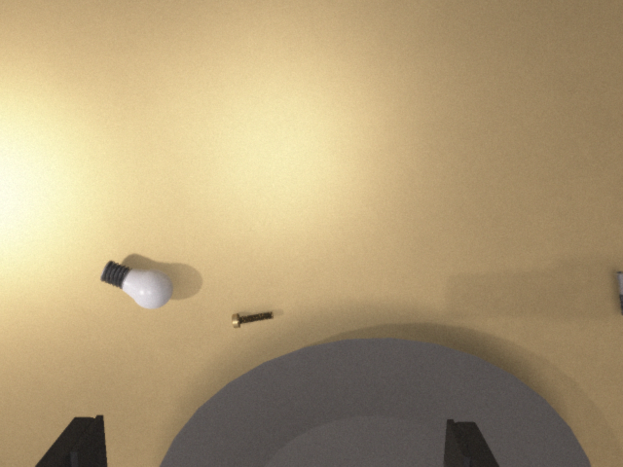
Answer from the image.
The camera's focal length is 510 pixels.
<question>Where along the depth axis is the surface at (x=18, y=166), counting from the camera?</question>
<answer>I'd say 0.256m.</answer>
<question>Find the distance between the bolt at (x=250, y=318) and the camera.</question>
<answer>Looks like 0.267m.</answer>
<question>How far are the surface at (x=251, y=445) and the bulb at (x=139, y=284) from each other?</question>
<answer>Looks like 0.109m.</answer>
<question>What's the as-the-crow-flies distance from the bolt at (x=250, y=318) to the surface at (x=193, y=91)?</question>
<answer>Straight line: 0.117m.</answer>
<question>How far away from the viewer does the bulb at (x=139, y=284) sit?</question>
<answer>I'd say 0.251m.</answer>
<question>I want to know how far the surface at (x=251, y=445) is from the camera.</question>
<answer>It's 0.281m away.</answer>
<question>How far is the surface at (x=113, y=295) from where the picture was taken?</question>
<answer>0.271m, roughly.</answer>
